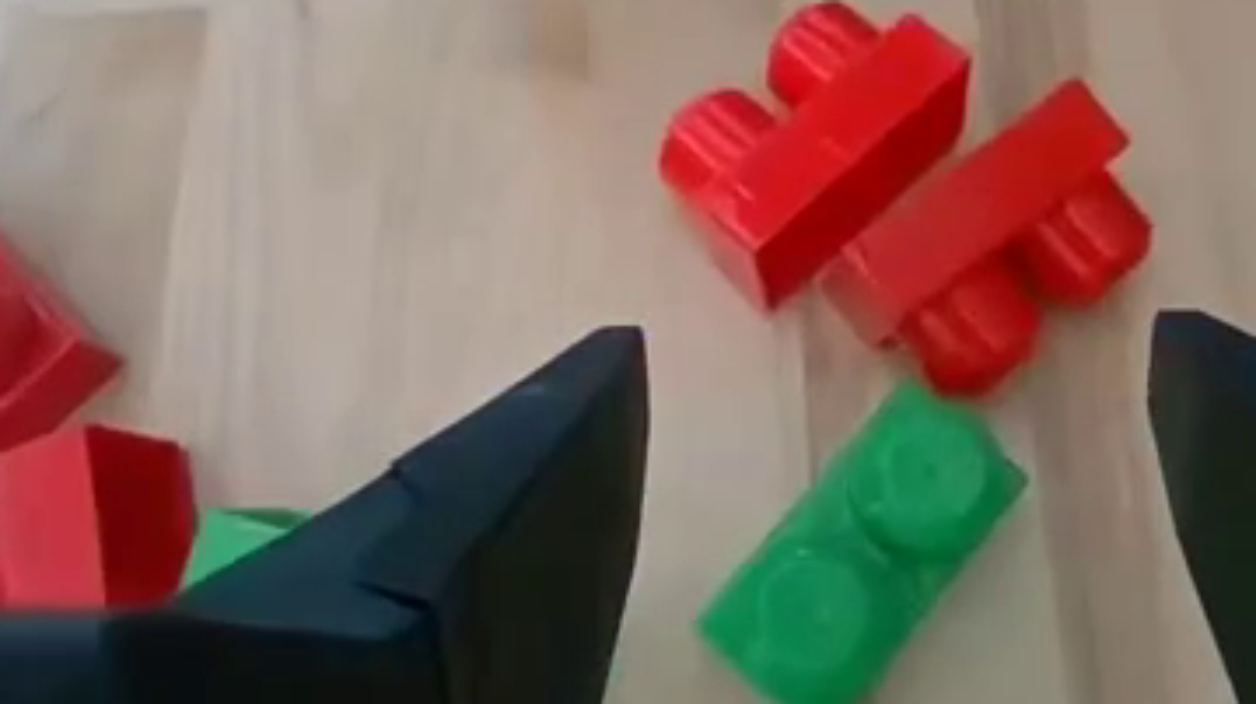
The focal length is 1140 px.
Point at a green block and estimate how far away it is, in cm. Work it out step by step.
Pixel: (816, 611)
Edges: (756, 688), (978, 417)
Apparent size = √((978 - 756)² + (688 - 417)²) = 350 px
True size ≈ 6.0 cm
Depth = focal length · true size / apparent size = 1140 · 6.0 / 350 = 19.5 cm
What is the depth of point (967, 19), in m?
0.277
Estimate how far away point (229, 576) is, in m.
0.065
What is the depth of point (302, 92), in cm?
26.6
